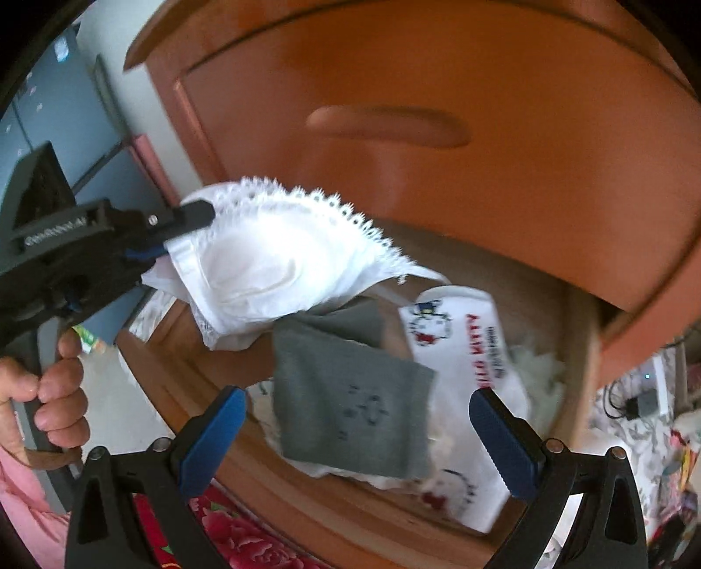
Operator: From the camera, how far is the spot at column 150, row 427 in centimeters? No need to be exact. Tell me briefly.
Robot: The camera is separated from the spot at column 150, row 427 by 44 cm.
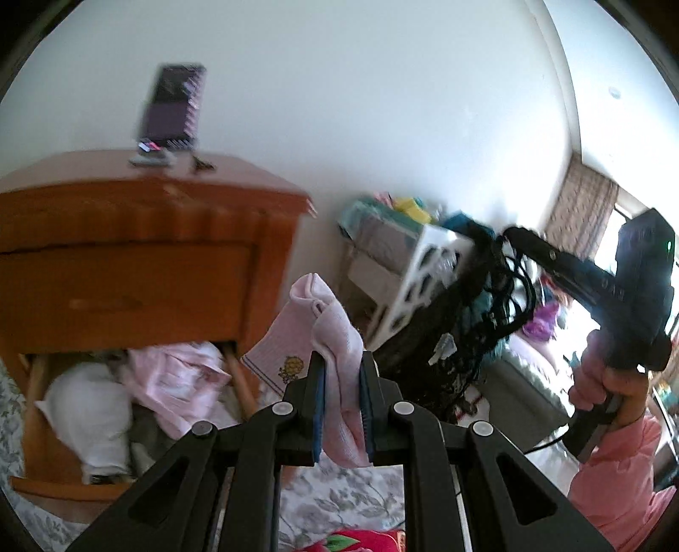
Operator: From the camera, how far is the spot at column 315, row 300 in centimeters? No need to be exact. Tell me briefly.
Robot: The camera is separated from the spot at column 315, row 300 by 14 cm.
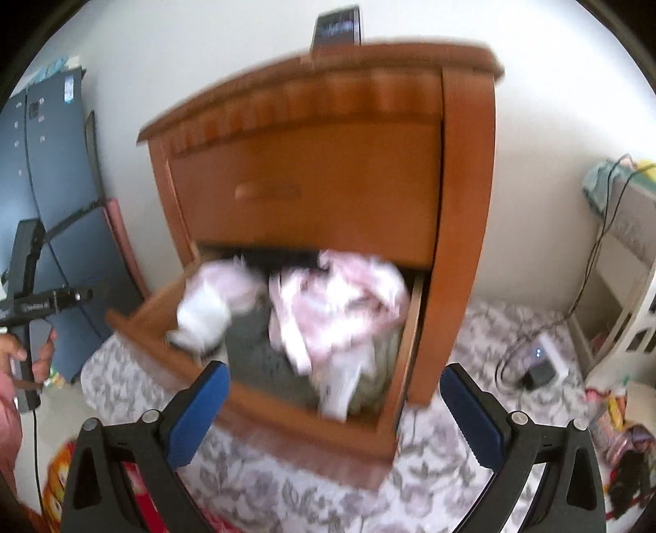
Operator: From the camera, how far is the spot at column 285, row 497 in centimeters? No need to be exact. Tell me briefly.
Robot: The camera is separated from the spot at column 285, row 497 by 27 cm.
